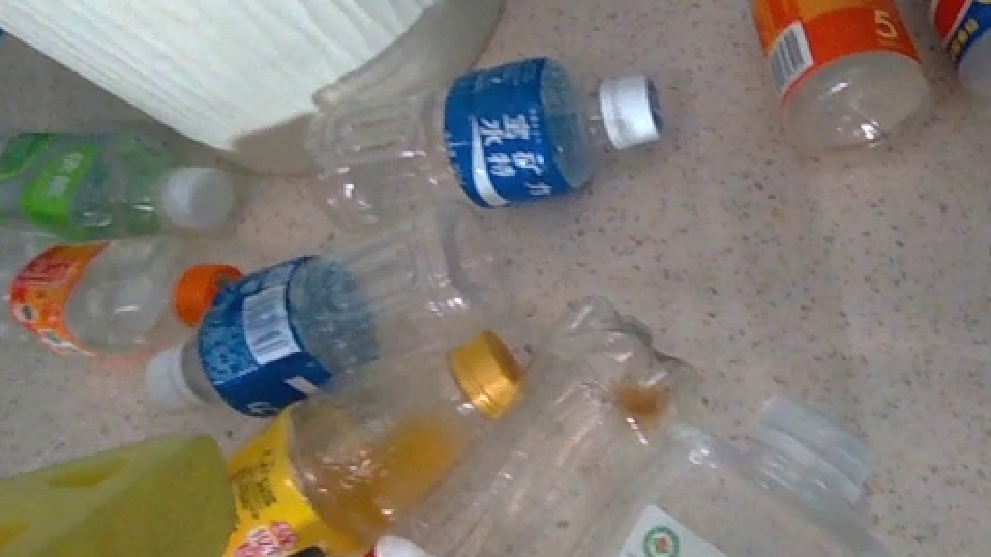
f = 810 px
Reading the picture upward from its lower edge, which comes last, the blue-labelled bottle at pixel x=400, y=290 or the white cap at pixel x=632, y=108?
The white cap
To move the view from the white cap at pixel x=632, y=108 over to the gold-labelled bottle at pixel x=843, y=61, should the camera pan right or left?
Right
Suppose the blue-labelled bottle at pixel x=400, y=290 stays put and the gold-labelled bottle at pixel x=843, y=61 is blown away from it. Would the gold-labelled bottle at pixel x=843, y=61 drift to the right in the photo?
Yes
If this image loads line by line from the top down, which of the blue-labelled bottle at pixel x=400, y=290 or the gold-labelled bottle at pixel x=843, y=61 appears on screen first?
The gold-labelled bottle
